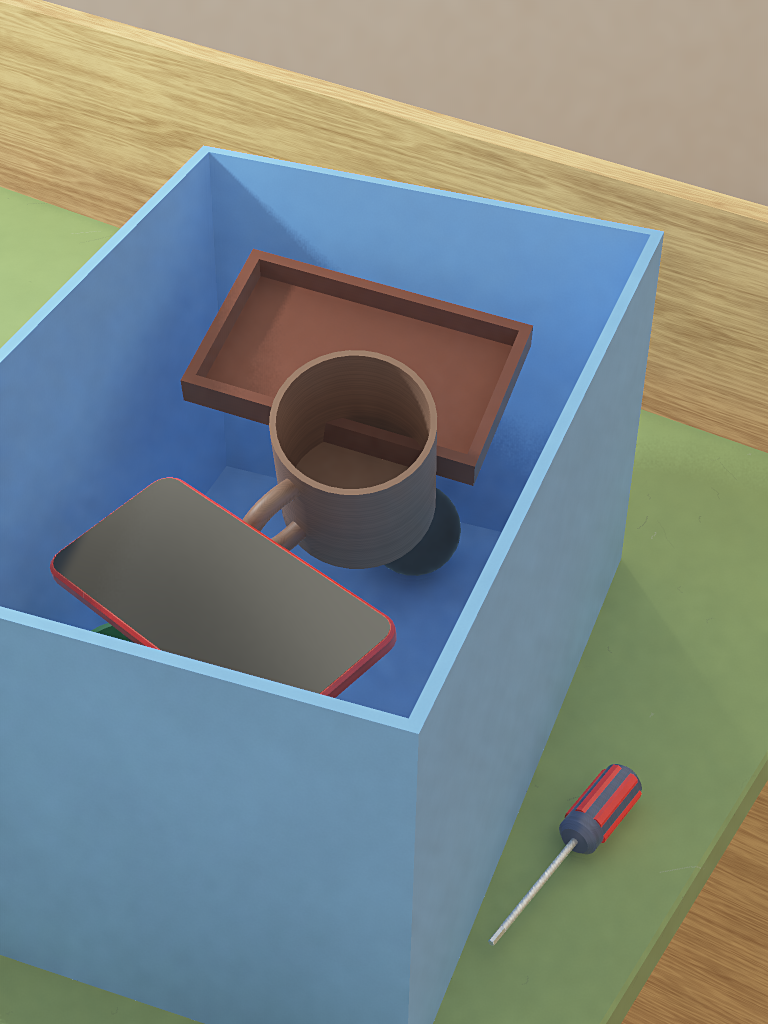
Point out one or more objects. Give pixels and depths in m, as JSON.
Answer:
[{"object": "screwdriver", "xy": [587, 824], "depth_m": 0.820}, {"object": "tray", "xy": [366, 315], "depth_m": 0.898}]

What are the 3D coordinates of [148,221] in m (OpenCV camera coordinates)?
(-0.122, -0.151, 0.882)

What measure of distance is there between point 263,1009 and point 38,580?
0.25 meters

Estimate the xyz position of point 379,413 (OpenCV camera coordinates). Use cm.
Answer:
(-0.2, -4.9, 83.7)

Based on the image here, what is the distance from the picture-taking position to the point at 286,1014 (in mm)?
727

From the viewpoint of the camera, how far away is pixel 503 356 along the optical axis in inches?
34.72

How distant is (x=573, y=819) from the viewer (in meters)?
0.82

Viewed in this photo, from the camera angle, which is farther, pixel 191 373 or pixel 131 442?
pixel 131 442

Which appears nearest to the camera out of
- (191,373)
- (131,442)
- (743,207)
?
(191,373)

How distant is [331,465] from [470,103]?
2323 mm

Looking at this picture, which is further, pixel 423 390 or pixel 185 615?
pixel 423 390

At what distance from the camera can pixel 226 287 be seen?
98.5cm

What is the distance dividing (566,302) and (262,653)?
305 mm

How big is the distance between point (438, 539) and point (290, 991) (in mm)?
314

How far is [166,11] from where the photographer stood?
2.89m

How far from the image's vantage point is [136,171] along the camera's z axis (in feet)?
4.38

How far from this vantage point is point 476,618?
0.64 metres

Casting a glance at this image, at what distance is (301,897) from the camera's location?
67.3cm
